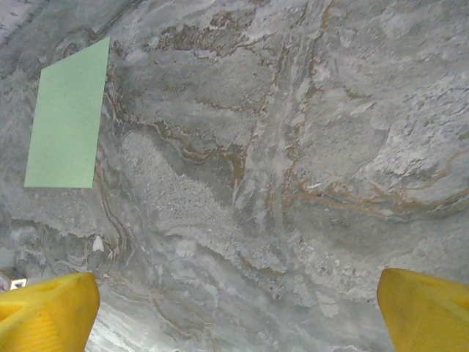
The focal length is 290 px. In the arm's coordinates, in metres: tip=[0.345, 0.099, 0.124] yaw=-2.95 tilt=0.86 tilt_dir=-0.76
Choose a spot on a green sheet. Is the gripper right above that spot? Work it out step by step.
Green sheet: at (66, 125)
Where the gripper would land: (333, 262)
Offset right in the picture ≈ -0.351 m
Offset up in the picture ≈ 0.178 m
Picture right, in the arm's axes = (cos(yaw), sin(yaw)) = (cos(-2.95), sin(-2.95)) = (-0.982, -0.190)
Picture up, in the arm's axes = (-sin(yaw), cos(yaw)) = (0.190, -0.982)
Move = offset right × picture right + offset up × picture up = -0.351 × (-0.982, -0.190) + 0.178 × (0.190, -0.982) = (0.379, -0.108) m
New position = tip + move = (0.345, 0.099) + (0.379, -0.108) = (0.724, -0.009) m
Distance to move = √(0.379² + (-0.108)²) = 0.394 m
Lined up (within 0.02 m)? 0.394 ≥ 0.02, so no
